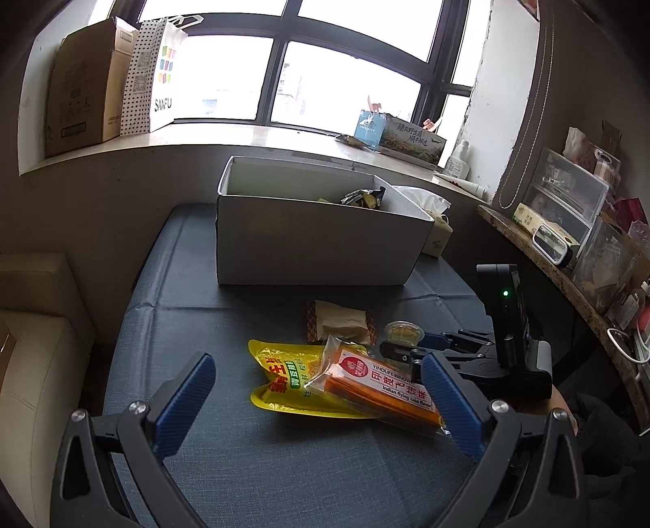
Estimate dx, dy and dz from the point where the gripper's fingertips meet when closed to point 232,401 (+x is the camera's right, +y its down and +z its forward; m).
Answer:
(-0.078, 0.071, 0.063)

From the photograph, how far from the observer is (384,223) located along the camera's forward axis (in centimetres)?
30.7

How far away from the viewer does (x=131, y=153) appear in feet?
1.163

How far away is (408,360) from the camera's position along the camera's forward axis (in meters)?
0.227

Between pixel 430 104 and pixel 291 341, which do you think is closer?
pixel 291 341

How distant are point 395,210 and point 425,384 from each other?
36.9 centimetres

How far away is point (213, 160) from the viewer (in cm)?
43.2

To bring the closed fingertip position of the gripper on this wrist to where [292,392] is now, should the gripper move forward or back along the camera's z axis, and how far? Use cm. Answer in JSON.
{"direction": "forward", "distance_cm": 5.8}

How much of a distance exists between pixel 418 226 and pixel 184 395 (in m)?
0.333

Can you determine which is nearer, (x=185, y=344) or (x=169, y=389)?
(x=169, y=389)

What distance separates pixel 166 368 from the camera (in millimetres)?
197

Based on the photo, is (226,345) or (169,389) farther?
(226,345)

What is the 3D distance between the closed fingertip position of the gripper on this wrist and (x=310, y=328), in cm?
14.4

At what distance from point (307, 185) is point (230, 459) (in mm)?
443

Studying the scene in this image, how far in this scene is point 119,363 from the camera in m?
0.180

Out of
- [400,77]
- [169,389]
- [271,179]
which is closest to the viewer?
[169,389]

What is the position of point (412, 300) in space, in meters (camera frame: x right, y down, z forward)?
(0.143, 0.029, 0.371)

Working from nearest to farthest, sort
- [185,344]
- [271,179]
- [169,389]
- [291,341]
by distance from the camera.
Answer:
1. [169,389]
2. [185,344]
3. [291,341]
4. [271,179]

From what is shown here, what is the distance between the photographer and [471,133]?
2.371ft

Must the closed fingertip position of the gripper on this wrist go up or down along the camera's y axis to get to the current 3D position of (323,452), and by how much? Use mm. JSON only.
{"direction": "down", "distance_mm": 109}

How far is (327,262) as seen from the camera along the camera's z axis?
325 millimetres

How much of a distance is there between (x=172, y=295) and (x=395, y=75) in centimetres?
124.0

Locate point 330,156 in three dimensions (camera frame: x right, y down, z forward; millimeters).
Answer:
(23, -274, 500)

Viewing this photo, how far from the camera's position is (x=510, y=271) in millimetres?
144

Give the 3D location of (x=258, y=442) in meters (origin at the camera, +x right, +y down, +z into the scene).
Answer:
(-0.051, 0.132, 0.171)

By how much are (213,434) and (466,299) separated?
44.7cm

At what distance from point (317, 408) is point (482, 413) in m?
0.152
